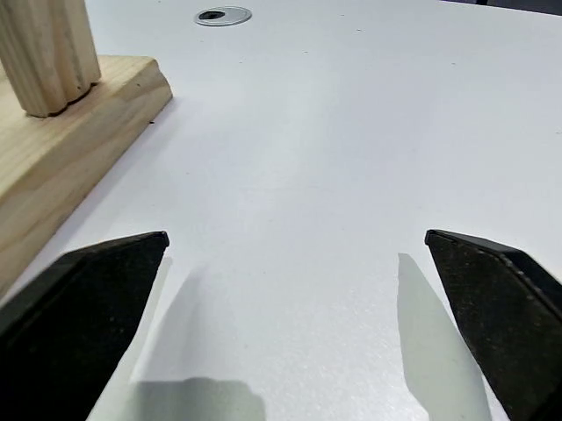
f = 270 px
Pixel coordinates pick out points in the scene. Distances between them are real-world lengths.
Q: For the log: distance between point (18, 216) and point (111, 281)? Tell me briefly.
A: Somewhere around 78 millimetres.
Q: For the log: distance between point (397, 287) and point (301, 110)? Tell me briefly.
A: Somewhere around 131 millimetres.
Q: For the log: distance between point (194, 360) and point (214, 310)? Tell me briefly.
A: Somewhere around 18 millimetres.
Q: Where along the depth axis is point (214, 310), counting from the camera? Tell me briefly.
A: 102 millimetres.
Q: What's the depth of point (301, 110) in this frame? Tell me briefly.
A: Depth: 180 millimetres.
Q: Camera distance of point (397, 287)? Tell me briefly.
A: 105 millimetres or so.
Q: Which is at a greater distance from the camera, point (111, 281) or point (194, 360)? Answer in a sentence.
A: The farther one is point (194, 360).
